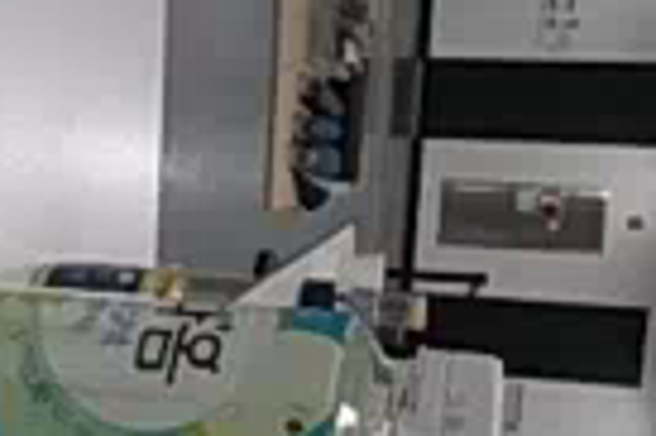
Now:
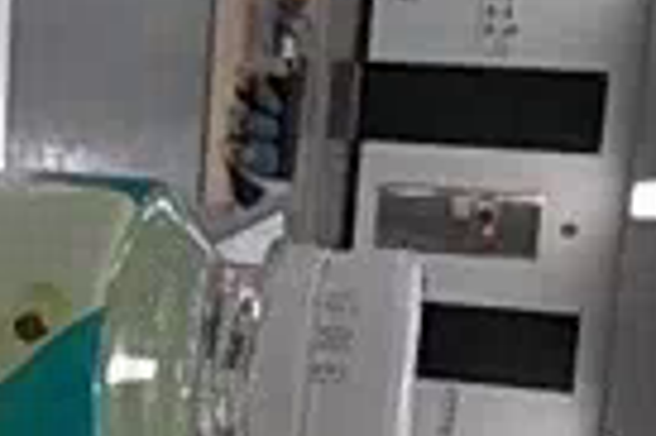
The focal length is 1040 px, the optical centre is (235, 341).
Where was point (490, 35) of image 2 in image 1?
[552, 29]
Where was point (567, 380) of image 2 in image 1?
[635, 375]
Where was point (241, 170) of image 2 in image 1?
[306, 174]
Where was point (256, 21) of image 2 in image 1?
[318, 28]
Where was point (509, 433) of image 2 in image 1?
[576, 428]
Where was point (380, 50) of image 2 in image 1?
[441, 46]
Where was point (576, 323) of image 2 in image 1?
[644, 317]
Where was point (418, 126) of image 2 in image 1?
[481, 122]
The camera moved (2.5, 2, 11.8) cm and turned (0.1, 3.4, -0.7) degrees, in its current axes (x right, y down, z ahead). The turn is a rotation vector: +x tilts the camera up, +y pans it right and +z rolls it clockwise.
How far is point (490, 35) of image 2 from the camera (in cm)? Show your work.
Match in image 1: (552, 29)
Lens distortion: small
Without the rotation = (552, 29) rotated by (-0.1, -3.4, 0.7) degrees = (489, 39)
Parallax in y = 39 - 35 = 4 px, too small to triangulate
Depth by eye ≈ 1060.4 cm
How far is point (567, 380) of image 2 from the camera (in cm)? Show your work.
Match in image 1: (635, 375)
Lens distortion: small
Without the rotation = (635, 375) rotated by (-0.1, -3.4, 0.7) degrees = (565, 381)
Parallax in x = 565 - 567 = -2 px, too small to triangulate
Depth by eye ≈ 1085.0 cm
